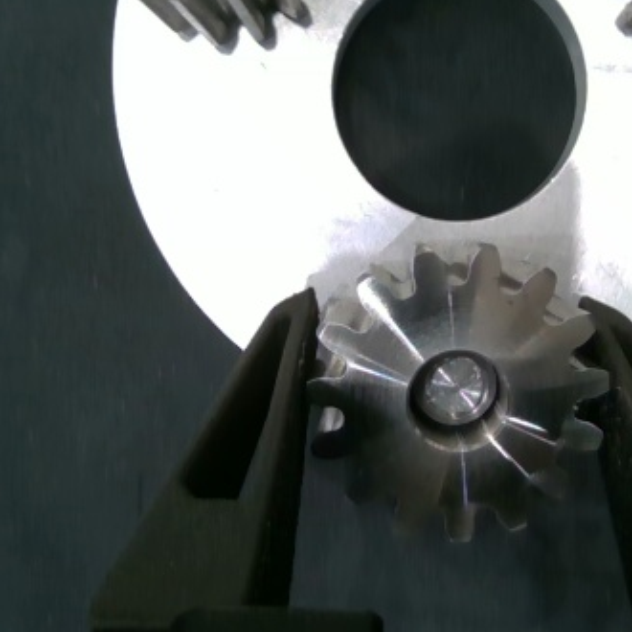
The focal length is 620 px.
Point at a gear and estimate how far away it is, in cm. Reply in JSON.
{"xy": [454, 382], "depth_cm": 10.1}
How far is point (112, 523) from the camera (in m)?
0.14
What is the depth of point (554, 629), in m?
0.15
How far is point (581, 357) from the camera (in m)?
0.12
